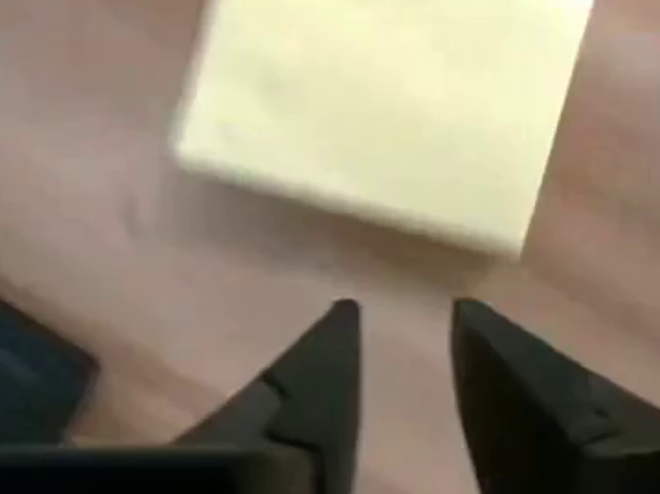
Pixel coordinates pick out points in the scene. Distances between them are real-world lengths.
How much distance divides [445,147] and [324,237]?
0.039 m

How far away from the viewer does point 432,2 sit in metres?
0.118

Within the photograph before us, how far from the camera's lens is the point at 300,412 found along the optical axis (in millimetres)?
65

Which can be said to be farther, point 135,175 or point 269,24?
point 135,175

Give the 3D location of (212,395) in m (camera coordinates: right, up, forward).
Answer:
(-0.031, -0.039, 0.159)

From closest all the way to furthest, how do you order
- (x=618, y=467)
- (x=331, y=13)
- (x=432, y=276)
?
(x=618, y=467) < (x=331, y=13) < (x=432, y=276)

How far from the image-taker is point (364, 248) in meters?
0.144

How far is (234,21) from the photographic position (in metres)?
0.125

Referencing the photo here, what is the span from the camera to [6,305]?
0.539 ft

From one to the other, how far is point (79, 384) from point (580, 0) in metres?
0.151

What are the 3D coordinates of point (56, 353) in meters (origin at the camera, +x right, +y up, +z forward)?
(-0.071, -0.028, 0.160)

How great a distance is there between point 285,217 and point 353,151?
0.030 m

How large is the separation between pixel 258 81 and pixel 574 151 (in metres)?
0.071

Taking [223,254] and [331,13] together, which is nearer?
[331,13]

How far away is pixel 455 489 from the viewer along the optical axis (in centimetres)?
15.1

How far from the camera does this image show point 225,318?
0.154 metres

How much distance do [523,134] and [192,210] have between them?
0.266ft

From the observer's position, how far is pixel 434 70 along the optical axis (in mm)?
120

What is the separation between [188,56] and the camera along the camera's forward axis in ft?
0.470

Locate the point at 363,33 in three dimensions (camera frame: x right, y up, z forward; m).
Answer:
(0.007, 0.044, 0.121)

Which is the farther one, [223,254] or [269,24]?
[223,254]

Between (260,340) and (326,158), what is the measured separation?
0.175ft

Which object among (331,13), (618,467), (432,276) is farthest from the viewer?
(432,276)
